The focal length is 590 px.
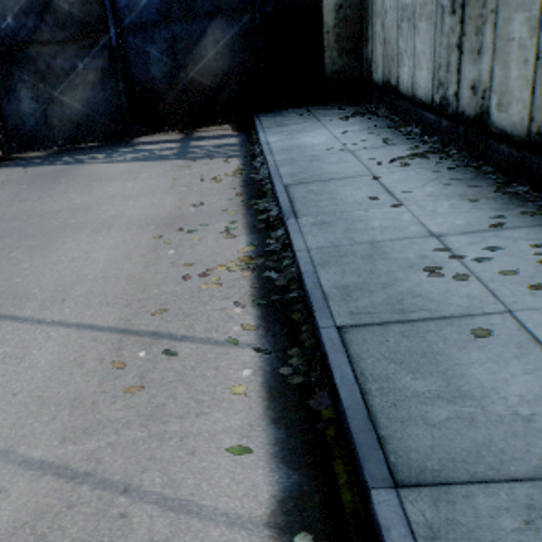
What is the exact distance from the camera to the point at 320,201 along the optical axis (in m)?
8.43

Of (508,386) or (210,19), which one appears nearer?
(508,386)

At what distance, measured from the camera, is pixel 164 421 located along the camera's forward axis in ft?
13.8

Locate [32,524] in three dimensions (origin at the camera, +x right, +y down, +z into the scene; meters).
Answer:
(-1.45, 1.54, 3.29)

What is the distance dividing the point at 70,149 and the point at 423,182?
36.7 feet

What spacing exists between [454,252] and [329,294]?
1.51 m

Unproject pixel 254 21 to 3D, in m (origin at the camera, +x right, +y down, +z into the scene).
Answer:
(-0.58, -6.65, 16.39)

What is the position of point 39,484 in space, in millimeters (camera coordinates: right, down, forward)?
(-1536, 1416, 3618)

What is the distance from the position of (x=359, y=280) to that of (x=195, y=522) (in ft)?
10.3

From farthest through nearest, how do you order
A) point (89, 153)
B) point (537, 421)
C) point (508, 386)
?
point (89, 153) → point (508, 386) → point (537, 421)

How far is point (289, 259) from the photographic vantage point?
6.94 metres

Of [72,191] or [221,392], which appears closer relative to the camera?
[221,392]

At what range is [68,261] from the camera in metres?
7.62

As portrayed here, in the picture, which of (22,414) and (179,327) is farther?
(179,327)

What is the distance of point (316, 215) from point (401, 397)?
13.5ft

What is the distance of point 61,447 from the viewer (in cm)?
396

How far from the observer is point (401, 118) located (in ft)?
43.1

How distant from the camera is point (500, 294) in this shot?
534cm

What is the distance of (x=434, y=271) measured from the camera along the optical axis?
582 centimetres

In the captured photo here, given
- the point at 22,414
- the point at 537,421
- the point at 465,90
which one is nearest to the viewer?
the point at 537,421

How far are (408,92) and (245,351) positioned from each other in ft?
30.4

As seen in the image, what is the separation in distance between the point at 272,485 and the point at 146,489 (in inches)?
31.2

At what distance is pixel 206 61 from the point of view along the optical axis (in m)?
16.6
